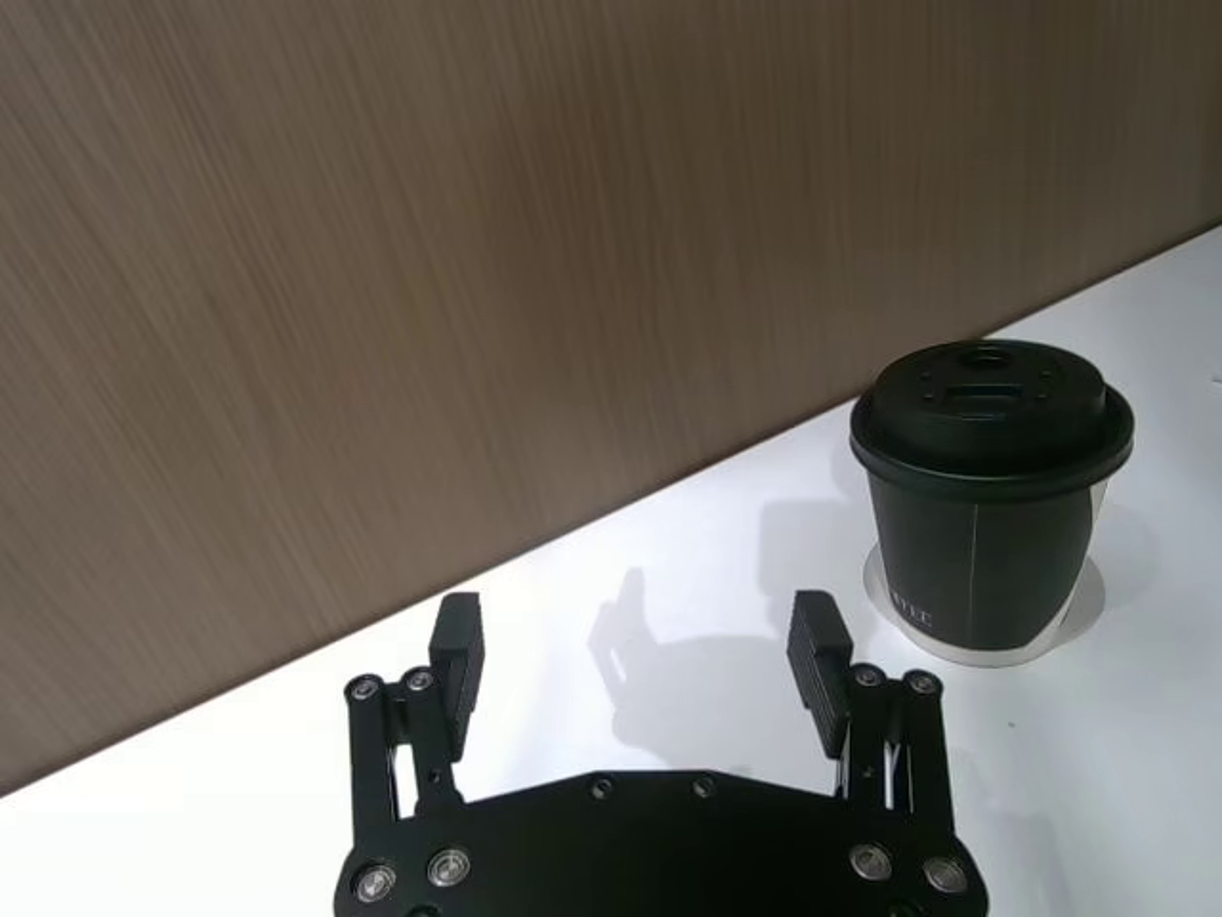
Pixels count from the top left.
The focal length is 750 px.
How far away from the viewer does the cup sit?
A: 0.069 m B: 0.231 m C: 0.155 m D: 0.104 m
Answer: B
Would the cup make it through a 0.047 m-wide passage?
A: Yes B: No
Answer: B
